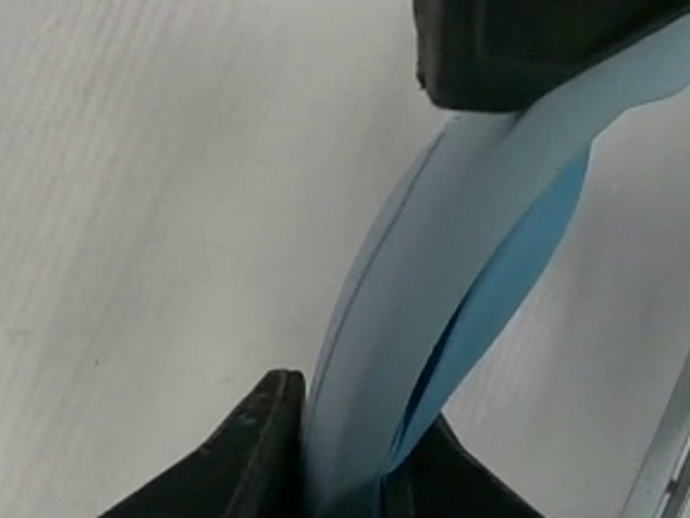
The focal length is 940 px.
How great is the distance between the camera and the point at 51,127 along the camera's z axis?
0.292 meters

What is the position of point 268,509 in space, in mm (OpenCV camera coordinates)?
(-8, 27, 98)

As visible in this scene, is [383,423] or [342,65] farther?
[342,65]

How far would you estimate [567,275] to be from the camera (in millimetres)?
313

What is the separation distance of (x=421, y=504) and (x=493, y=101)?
0.131ft

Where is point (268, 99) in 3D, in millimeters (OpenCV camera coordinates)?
(-24, -51, 300)

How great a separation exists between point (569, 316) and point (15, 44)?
7.77 inches

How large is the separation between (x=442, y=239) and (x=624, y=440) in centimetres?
24.6

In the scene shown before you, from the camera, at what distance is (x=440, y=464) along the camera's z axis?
101 mm

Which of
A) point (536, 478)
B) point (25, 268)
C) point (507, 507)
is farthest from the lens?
point (536, 478)

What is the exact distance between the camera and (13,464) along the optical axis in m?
0.292

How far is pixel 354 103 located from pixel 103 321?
105mm

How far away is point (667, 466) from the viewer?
0.319 meters

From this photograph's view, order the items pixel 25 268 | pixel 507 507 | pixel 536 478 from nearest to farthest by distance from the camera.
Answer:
pixel 507 507 → pixel 25 268 → pixel 536 478

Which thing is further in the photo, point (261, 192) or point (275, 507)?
point (261, 192)

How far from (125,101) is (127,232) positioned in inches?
1.60

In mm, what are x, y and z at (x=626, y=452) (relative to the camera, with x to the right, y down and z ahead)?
(98, 67, 317)

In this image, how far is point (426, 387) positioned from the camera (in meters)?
0.099

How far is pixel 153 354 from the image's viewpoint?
297mm

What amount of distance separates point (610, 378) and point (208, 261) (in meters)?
0.141

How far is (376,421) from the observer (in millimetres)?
99

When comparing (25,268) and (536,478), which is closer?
(25,268)

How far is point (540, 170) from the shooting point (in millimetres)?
95
